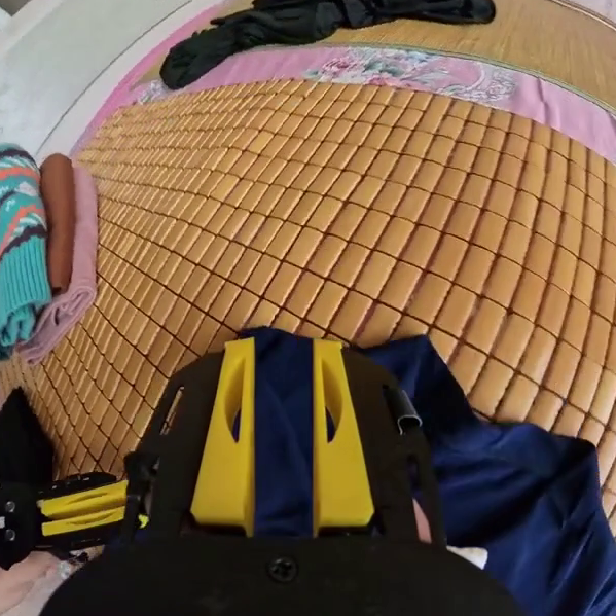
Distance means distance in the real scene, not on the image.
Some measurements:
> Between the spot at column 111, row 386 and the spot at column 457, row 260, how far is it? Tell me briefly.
Best guess: 0.390 m.
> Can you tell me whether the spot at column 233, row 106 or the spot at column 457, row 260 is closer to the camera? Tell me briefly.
The spot at column 457, row 260, I think.
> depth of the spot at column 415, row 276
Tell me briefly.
It's about 0.224 m away.
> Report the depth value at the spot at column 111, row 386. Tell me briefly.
It's about 0.289 m away.
